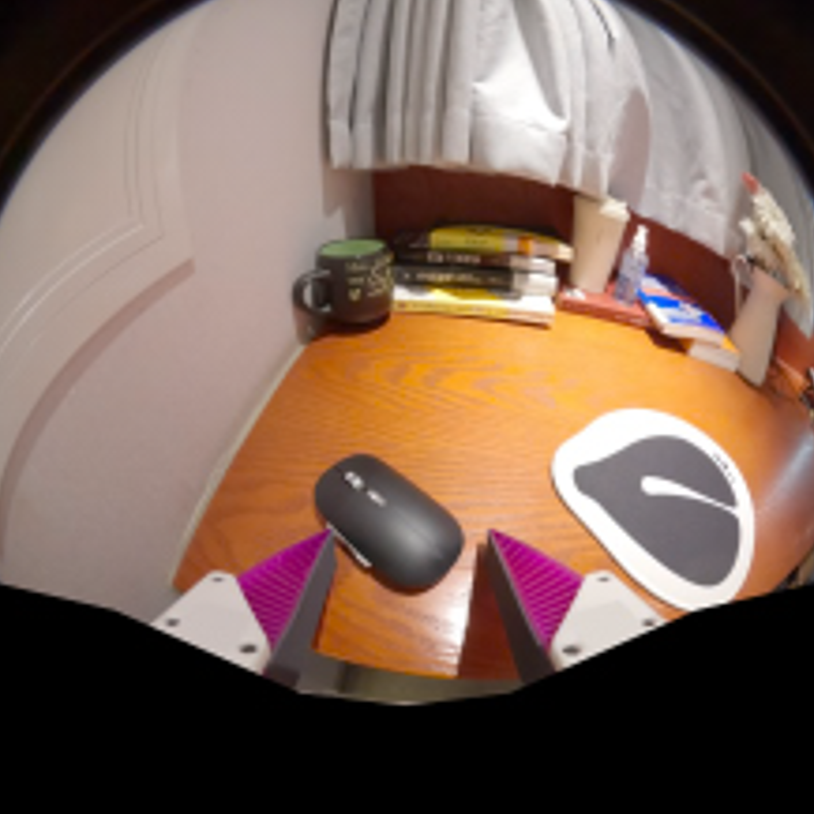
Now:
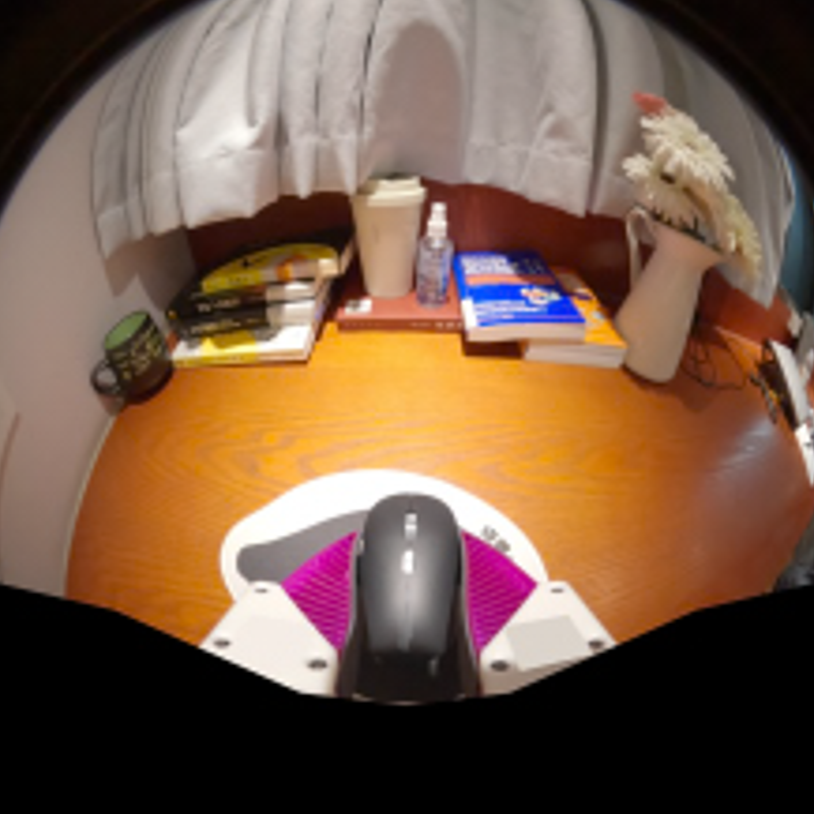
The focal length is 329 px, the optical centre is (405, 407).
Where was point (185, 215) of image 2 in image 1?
[489, 157]
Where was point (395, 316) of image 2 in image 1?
[606, 306]
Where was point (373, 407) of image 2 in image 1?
[619, 368]
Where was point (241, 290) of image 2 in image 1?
[481, 252]
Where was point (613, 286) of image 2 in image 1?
[715, 315]
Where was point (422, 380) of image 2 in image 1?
[639, 356]
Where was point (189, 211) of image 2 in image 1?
[496, 156]
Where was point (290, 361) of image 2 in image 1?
[535, 324]
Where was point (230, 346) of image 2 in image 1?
[472, 299]
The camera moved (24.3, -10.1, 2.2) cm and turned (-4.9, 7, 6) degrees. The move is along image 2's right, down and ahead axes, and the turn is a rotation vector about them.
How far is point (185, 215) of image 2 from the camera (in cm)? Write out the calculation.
In image 1: (489, 157)
Lens distortion: too large to triangulate
Depth ≈ 22.1 cm
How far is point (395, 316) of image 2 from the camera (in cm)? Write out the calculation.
In image 1: (606, 306)
Lens distortion: too large to triangulate
Depth ≈ 40.4 cm
